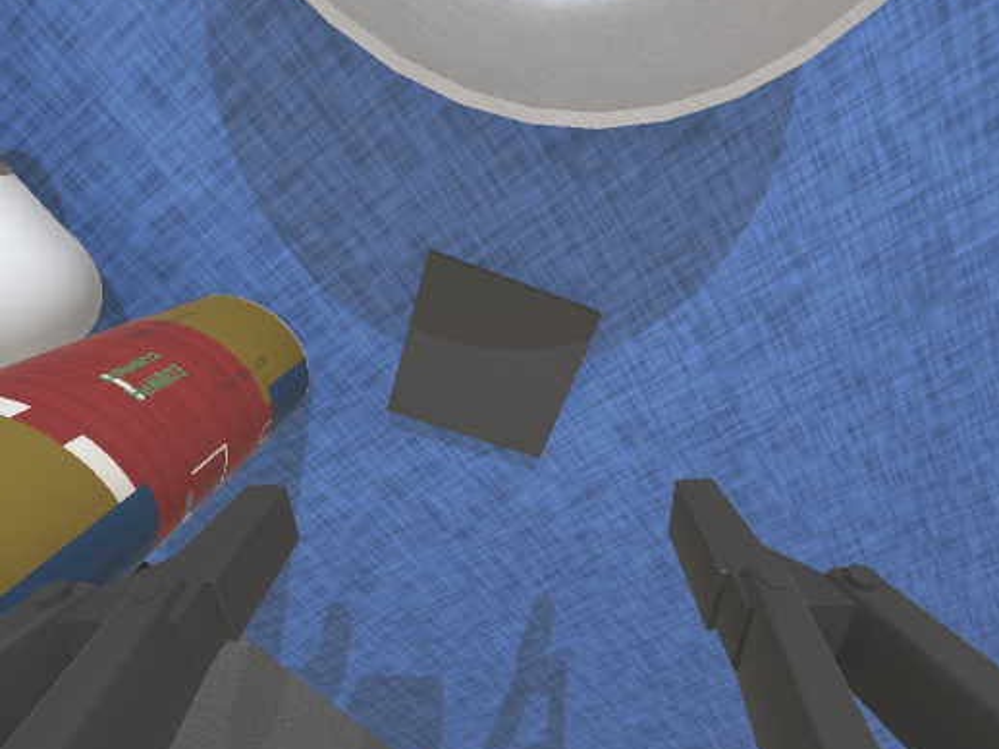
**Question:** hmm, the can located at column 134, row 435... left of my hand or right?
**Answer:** left

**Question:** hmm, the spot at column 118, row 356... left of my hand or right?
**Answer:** left

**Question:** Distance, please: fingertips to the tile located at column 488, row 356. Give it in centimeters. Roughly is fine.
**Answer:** 8 cm

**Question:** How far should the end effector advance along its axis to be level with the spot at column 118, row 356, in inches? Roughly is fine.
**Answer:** 1 in

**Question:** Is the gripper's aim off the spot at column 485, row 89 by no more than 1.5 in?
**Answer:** nope

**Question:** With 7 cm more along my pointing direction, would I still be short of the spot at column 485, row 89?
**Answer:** nope

